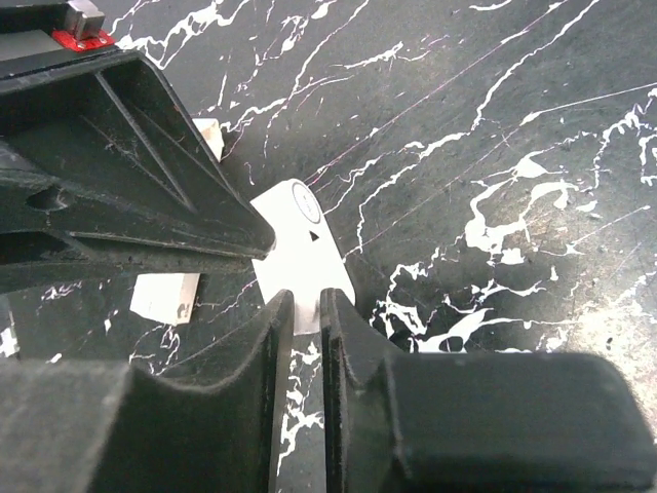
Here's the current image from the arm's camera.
camera to pixel (91, 124) distance pls
Measure in centimetres. Number only. 11.9
hey which is further back, pixel (24, 44) or pixel (150, 100) pixel (150, 100)
What's the range from the camera to pixel (127, 444)? Measure in centimetres. Number only. 3.8
Estimate the distance from the camera to pixel (489, 249). Measure in centimetres. Number only. 15.7
From this vantage point, how far off is pixel (261, 468)? Measure in centimetres. Number only. 9.9
In this picture, how far from the camera is pixel (277, 473)? Measure in centimetres. Number only. 19.1
What is the Euclidean distance between pixel (489, 249) and pixel (91, 124)? Measure in centimetres. Number only. 14.3
